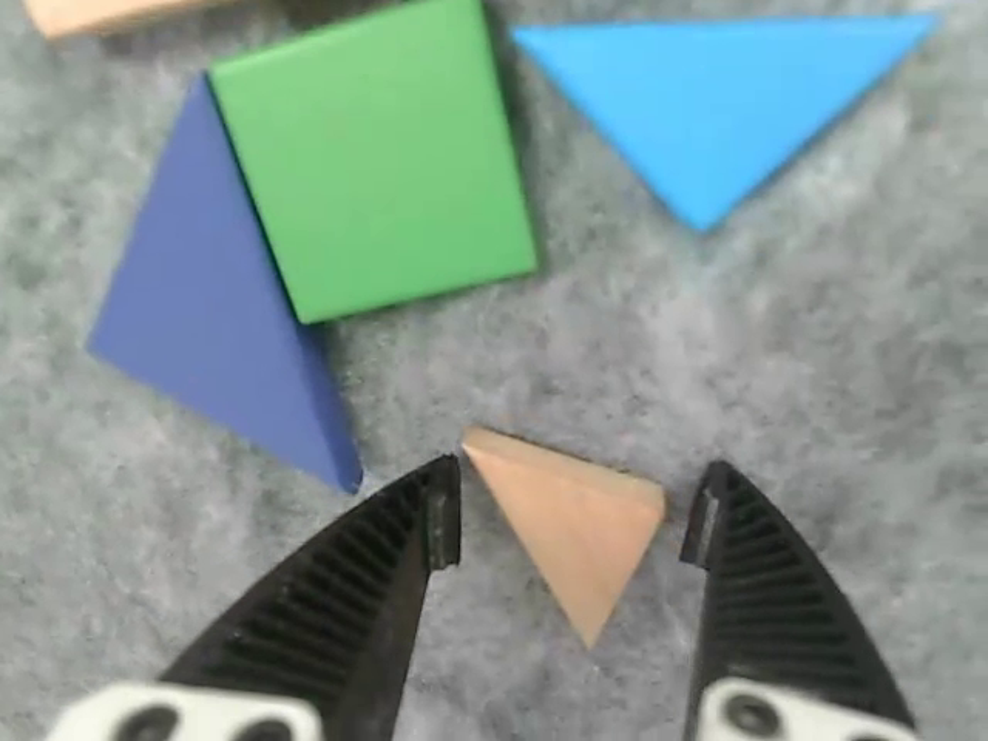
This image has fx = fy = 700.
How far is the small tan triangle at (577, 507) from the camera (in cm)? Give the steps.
Physical size ≈ 2.2 cm
Edges: (520, 543), (632, 474)
Size in the image = √((632 - 520)² + (543 - 474)²) = 132 px
Distance = focal length · physical size / size in the image = 700 · 2.2 / 132 = 11.7 cm
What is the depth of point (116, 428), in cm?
12.7
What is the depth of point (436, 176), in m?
0.094
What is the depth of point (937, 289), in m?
0.102
